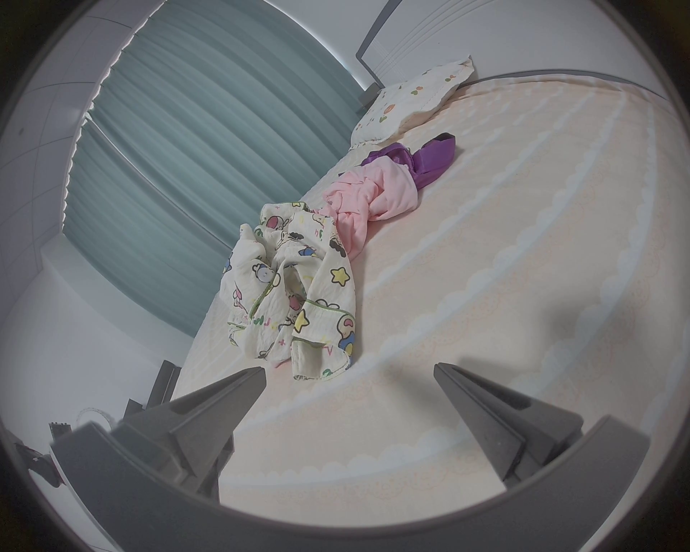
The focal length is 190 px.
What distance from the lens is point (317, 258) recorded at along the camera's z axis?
20.8 centimetres

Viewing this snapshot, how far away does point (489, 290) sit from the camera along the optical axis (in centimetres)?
11.4

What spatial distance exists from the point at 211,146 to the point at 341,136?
39.26 inches

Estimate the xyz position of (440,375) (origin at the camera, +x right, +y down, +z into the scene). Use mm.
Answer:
(48, 50, 82)

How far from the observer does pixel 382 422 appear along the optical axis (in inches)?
4.34

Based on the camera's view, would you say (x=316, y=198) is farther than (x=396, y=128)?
Yes

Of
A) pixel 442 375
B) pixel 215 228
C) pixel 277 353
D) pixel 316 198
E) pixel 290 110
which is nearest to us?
pixel 442 375

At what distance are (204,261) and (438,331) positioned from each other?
202.0cm

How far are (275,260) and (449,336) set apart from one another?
190 mm

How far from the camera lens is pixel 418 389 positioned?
0.111 meters

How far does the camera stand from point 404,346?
0.138 metres

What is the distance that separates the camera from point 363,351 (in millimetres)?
161

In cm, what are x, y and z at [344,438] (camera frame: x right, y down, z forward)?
(-0.1, 12.8, 11.9)

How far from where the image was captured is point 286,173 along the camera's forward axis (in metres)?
1.294

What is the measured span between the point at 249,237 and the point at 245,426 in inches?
10.65

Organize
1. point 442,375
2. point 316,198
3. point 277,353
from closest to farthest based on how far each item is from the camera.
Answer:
point 442,375 < point 277,353 < point 316,198

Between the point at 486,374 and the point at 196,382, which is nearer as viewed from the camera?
the point at 486,374

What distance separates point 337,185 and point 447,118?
1.144 feet

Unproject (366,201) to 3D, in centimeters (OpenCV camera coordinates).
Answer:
(2.9, -10.2, 24.4)

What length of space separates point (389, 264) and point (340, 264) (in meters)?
0.055

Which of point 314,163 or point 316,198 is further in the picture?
point 314,163

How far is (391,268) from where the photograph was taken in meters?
0.200

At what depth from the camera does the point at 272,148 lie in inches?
45.87
